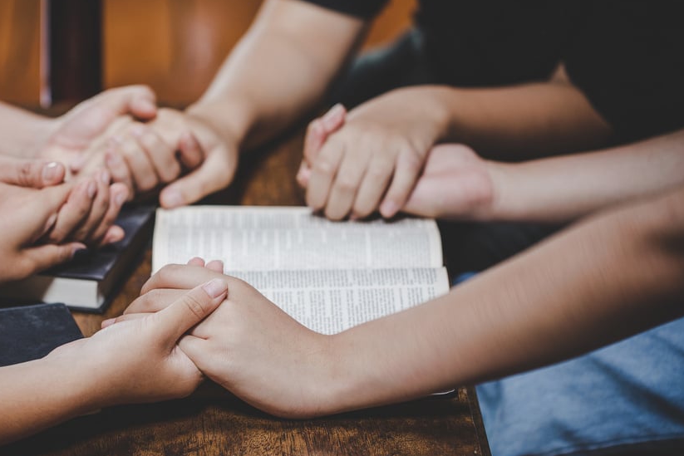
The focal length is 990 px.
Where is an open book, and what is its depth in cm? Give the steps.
Pixel: (310, 257)
Endpoints: (155, 232), (445, 281)
Span in the image = sqrt((445 - 155)^2 + (281 - 232)^2) = 294 px
Physical span: about 21.6 cm
Depth = focal length * physical span / span in the image = 990 * 21.6 / 294 = 72.7 cm
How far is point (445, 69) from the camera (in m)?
1.068
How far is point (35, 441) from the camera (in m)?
0.599
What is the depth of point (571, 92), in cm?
89.9
